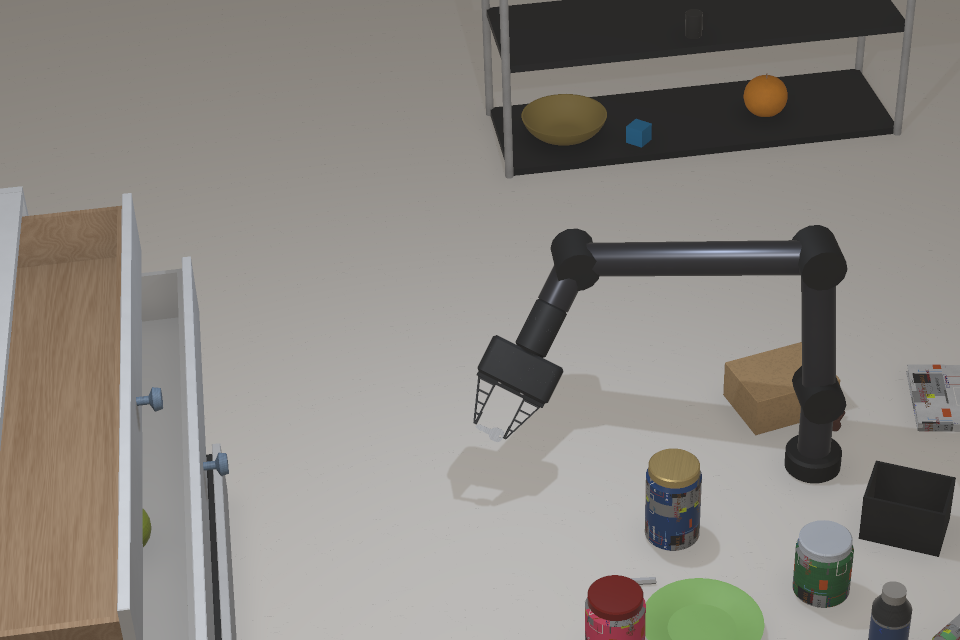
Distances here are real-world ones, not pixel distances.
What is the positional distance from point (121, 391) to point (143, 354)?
1.248 feet

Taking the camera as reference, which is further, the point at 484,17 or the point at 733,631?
the point at 484,17

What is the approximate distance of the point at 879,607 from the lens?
91.97 inches

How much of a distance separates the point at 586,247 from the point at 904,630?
0.659 metres

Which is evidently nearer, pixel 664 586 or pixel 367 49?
pixel 664 586

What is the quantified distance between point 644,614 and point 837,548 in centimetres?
27.6

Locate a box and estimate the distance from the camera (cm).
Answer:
(765,388), 272.5 cm

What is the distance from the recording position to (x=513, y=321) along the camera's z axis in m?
2.990

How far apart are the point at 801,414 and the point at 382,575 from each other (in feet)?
2.057

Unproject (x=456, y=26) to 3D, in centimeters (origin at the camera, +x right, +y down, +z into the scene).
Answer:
(-4.8, -60.3, 382.8)

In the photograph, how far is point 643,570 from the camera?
8.258ft

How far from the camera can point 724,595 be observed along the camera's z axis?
2.456 m

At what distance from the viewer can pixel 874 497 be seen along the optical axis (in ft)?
8.532

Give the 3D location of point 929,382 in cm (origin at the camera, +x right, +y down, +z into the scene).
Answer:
(67.6, 9.4, 280.1)

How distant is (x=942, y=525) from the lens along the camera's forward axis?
2.484 meters

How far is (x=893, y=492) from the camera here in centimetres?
258.3

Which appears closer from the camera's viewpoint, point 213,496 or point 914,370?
point 213,496

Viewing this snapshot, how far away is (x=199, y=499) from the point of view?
203.4 centimetres
